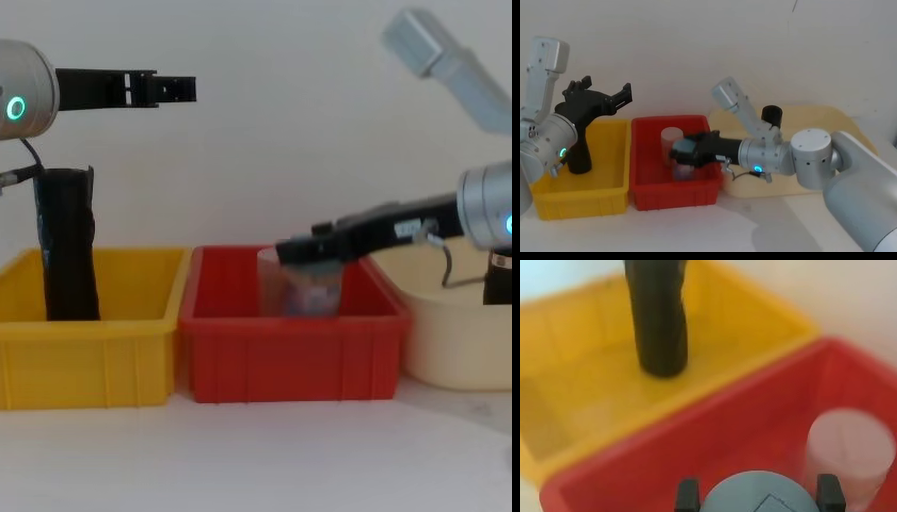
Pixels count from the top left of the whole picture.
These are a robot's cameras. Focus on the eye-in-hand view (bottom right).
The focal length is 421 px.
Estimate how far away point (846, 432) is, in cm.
24.5
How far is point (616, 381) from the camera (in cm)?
37.7
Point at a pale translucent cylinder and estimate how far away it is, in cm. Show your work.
Location: (850, 450)
Edge pixels: (807, 433), (886, 476)
Size in pixels = √((886 - 807)² + (476 - 433)²) = 90 px
Actual size ≈ 4.8 cm
Depth = focal length × actual size / size in pixels = 421 × 4.8 / 90 = 22.5 cm
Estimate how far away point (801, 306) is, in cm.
43.3
